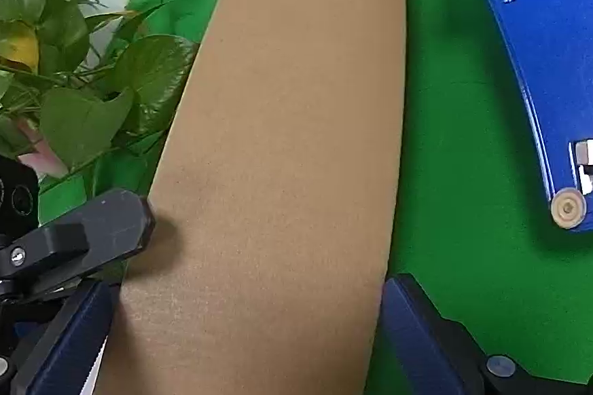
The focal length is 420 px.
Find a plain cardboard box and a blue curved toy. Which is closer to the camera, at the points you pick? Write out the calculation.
Plain cardboard box: pixel (279, 157), depth ≈ 13.3 cm
Blue curved toy: pixel (577, 49), depth ≈ 10.2 cm
Depths: 10.2 < 13.3
Closer to the camera: blue curved toy
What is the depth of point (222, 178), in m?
0.131
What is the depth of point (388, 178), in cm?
13.0
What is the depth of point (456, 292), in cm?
14.5
